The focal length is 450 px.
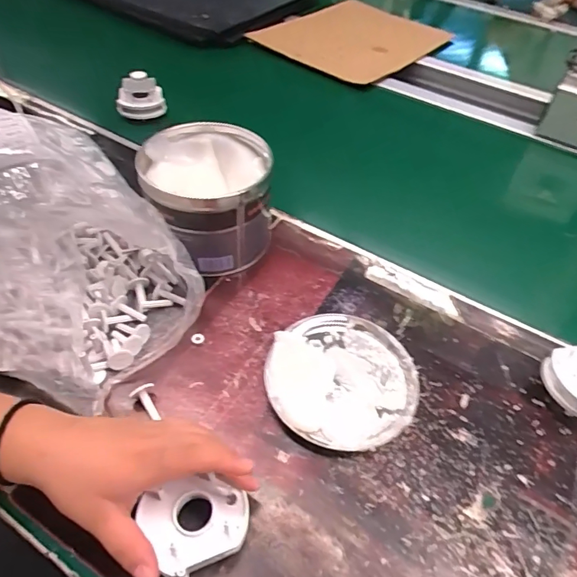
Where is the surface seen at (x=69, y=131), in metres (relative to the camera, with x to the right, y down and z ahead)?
(-0.227, -0.163, 0.471)

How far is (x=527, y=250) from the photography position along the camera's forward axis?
914 mm

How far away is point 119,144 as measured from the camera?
622mm

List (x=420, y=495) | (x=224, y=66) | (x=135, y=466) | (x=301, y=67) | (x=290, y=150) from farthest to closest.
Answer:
(x=290, y=150)
(x=224, y=66)
(x=301, y=67)
(x=420, y=495)
(x=135, y=466)

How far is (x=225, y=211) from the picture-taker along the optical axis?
0.414 meters

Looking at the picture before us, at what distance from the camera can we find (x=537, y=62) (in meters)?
1.595

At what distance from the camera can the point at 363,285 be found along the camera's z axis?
18.86 inches

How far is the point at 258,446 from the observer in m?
0.359

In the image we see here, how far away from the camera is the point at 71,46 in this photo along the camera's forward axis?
45.98 inches

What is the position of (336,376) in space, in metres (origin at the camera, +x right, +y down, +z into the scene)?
(0.042, 0.077, 0.398)

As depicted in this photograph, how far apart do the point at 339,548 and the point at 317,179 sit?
885 millimetres

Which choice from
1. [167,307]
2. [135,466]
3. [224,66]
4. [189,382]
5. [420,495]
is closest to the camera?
[135,466]

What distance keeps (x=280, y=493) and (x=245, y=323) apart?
0.159 meters

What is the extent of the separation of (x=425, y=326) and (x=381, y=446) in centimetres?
13.8

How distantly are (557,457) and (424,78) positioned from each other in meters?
0.744

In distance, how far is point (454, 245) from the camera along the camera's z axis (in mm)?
1014

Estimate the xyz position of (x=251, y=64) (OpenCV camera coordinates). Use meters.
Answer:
(-0.074, -0.450, 0.911)

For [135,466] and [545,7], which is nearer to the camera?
[135,466]

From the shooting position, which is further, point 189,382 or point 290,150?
point 290,150

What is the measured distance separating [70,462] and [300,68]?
2.543 feet

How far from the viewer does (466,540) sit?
32.2 centimetres

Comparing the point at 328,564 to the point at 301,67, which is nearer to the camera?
the point at 328,564

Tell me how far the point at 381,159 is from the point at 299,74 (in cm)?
24.3
